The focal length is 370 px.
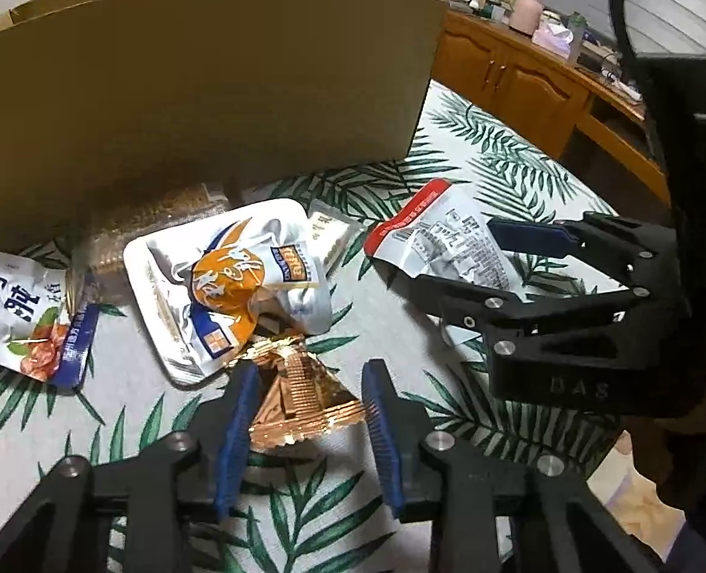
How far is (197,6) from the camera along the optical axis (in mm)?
113

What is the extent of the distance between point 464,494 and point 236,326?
10.7 centimetres

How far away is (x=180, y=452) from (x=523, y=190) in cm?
29.5

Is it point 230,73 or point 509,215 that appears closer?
point 230,73

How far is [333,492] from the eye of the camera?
0.118m

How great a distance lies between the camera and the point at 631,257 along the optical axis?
0.464 feet

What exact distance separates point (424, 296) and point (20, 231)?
21.6cm

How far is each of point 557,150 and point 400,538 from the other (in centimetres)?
139.2

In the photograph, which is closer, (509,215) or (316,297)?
(316,297)

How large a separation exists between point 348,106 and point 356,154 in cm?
4.0

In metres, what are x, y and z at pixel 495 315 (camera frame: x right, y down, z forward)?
(0.052, 0.011, 0.129)

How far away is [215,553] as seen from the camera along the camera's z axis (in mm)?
95

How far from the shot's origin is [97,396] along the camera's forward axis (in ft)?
0.391

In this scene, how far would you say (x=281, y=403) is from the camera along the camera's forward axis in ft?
0.353

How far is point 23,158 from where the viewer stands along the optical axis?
0.115 meters

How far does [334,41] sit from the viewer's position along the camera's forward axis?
0.160 metres

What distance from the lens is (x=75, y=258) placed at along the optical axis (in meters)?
0.138

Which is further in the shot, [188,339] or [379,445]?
[188,339]

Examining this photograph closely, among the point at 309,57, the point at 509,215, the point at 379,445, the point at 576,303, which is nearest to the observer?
the point at 379,445

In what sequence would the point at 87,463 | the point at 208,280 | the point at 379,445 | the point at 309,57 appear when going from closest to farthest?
1. the point at 87,463
2. the point at 379,445
3. the point at 208,280
4. the point at 309,57

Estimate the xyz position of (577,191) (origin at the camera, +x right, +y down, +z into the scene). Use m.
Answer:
(0.218, -0.088, 0.303)

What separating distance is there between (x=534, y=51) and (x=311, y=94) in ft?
4.363

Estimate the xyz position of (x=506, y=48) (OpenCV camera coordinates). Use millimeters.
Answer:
(613, -891, 1127)
